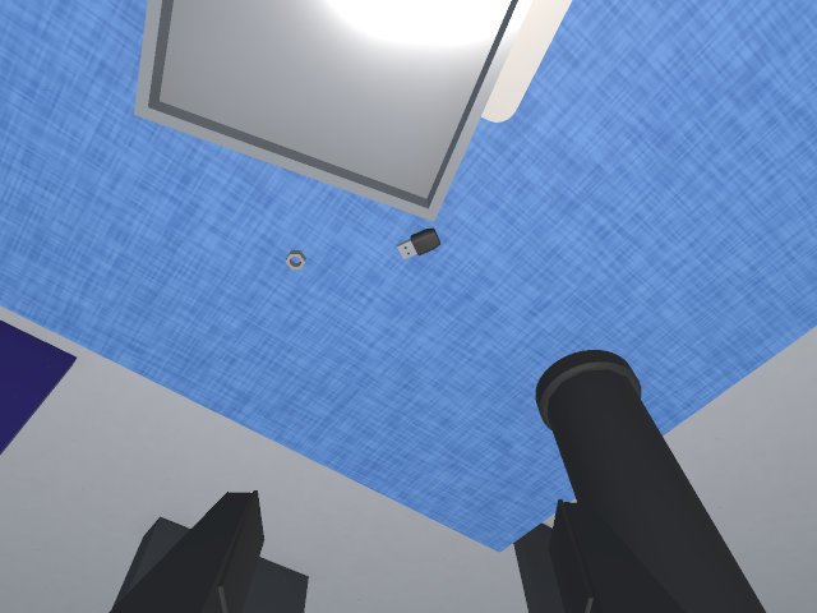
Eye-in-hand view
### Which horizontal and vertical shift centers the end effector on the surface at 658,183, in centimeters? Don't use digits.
right eighteen centimetres, up zero centimetres

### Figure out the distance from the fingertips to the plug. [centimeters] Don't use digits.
twenty-nine centimetres

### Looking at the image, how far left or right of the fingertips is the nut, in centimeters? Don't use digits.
left nine centimetres

